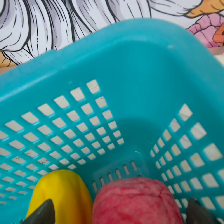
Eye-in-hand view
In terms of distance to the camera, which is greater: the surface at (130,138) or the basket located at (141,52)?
surface at (130,138)
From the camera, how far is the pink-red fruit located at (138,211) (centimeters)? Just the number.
8.0
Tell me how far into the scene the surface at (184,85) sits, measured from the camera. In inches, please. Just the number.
2.6
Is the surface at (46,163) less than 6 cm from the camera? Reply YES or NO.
NO
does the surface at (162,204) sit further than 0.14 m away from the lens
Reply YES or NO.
NO
